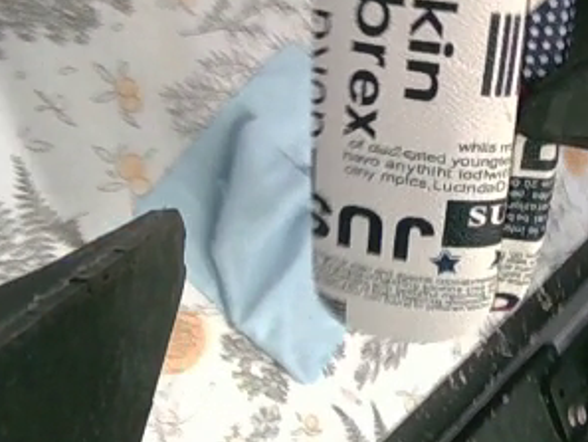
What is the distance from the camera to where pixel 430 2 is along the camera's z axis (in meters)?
0.196

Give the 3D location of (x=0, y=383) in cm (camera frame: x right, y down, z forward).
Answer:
(-3.1, 1.7, 9.1)

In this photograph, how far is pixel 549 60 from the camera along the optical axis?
216mm

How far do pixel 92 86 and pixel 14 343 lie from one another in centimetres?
27.7

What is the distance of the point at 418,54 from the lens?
20.3 centimetres

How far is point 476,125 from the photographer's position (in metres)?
0.209

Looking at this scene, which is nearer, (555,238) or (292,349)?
(292,349)

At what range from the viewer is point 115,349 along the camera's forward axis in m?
0.122

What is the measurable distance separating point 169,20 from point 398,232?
203 millimetres

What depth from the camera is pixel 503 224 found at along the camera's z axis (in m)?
0.237

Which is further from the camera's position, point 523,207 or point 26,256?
point 26,256

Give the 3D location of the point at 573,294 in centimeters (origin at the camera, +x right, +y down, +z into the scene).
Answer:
(21.8, 5.8, 59.0)

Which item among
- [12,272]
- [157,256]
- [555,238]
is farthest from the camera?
[555,238]

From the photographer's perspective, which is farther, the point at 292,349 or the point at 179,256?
the point at 292,349

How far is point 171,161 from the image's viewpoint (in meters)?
0.376

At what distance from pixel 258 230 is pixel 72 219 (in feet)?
0.288

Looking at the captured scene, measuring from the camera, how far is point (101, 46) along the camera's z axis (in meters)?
0.358

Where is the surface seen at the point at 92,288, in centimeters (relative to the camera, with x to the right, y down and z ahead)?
(-2.7, 0.9, 11.3)

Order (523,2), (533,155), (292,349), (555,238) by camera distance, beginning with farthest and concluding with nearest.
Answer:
1. (555,238)
2. (292,349)
3. (533,155)
4. (523,2)

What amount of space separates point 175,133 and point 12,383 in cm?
29.2

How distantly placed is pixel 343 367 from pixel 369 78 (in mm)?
252

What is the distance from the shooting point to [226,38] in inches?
15.67
